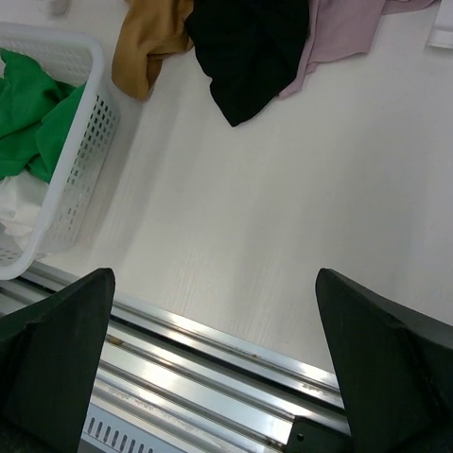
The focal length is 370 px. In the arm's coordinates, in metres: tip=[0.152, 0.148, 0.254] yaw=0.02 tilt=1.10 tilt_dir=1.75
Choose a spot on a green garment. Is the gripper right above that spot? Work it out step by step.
Green garment: pixel (18, 114)
Going straight down, the gripper lands at: (291, 294)
Gap right in the picture ≈ -0.283 m
Gap up in the picture ≈ 0.203 m
Picture right, in the arm's axes = (cos(yaw), sin(yaw)) = (cos(0.02), sin(0.02)) = (1.000, 0.020)
Picture up, in the arm's axes = (-sin(yaw), cos(yaw)) = (-0.020, 1.000)
Move = gap right * picture right + gap up * picture up = -0.283 * (1.000, 0.020) + 0.203 * (-0.020, 1.000) = (-0.287, 0.197) m
Target = tip + move = (0.152, 0.148) + (-0.287, 0.197) = (-0.135, 0.345) m
Distance to move = sqrt((-0.287)^2 + 0.197^2) = 0.348 m
Lined up (within 0.02 m)? 0.348 >= 0.02, so no
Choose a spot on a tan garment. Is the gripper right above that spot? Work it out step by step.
Tan garment: pixel (152, 32)
Going straight down, the gripper lands at: (291, 294)
Gap right in the picture ≈ -0.137 m
Gap up in the picture ≈ 0.301 m
Picture right, in the arm's axes = (cos(yaw), sin(yaw)) = (cos(0.02), sin(0.02)) = (1.000, 0.020)
Picture up, in the arm's axes = (-sin(yaw), cos(yaw)) = (-0.020, 1.000)
Move = gap right * picture right + gap up * picture up = -0.137 * (1.000, 0.020) + 0.301 * (-0.020, 1.000) = (-0.143, 0.298) m
Target = tip + move = (0.152, 0.148) + (-0.143, 0.298) = (0.009, 0.446) m
Distance to move = sqrt((-0.143)^2 + 0.298^2) = 0.331 m
Lined up (within 0.02 m)? 0.331 >= 0.02, so no
